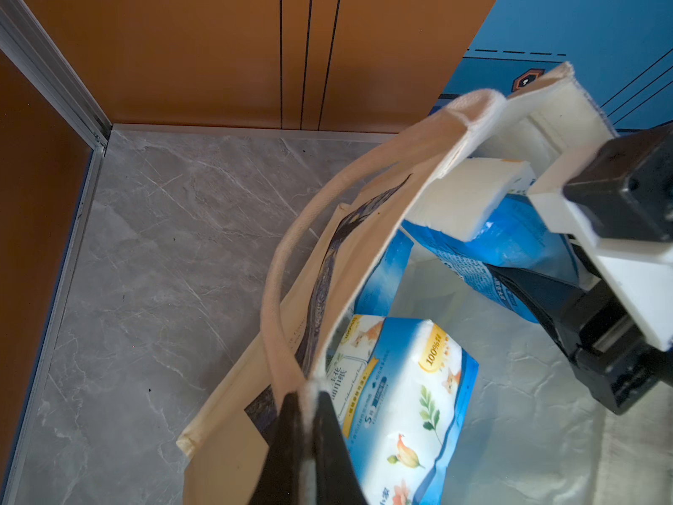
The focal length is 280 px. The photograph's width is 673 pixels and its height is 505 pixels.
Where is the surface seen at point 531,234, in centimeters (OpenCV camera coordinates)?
(12.5, -1.1, 19.6)

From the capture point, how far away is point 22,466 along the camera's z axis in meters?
0.308

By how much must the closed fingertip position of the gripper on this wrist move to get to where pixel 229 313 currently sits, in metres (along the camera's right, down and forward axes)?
(-0.149, 0.035, 0.308)

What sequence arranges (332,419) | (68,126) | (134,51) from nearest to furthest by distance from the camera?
(332,419) < (134,51) < (68,126)

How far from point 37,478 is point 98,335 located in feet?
0.520

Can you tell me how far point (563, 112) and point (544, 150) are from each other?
0.080 feet

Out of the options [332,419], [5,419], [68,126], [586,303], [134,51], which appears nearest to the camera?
[332,419]

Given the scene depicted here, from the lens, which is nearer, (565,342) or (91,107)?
(565,342)

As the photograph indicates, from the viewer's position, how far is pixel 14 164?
331 mm

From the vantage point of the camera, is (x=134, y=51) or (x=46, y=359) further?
(x=134, y=51)

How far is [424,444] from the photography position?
0.184m

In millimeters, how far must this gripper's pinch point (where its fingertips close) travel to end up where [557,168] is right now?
152

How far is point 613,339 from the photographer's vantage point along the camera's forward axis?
0.166 metres

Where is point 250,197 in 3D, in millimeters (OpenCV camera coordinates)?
(-149, -88, 466)

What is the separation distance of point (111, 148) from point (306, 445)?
22.61 inches

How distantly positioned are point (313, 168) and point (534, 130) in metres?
0.357

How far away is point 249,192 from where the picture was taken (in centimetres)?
46.9

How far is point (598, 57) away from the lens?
1.569 ft

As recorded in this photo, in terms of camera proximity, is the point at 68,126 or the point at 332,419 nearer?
the point at 332,419

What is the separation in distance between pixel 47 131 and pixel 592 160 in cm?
61.3

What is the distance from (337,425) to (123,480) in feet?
1.367

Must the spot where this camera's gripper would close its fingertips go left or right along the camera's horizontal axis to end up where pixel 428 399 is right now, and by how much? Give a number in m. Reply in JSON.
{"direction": "right", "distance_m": 0.067}

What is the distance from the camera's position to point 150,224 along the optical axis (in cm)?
42.2

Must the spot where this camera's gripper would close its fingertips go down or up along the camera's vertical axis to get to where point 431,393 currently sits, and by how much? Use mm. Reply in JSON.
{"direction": "down", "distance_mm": 37}

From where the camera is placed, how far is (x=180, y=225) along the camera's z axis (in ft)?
1.410

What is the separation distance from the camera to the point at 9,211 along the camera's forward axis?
325 mm

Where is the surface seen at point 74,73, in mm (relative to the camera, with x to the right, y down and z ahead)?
(-404, -259, 393)
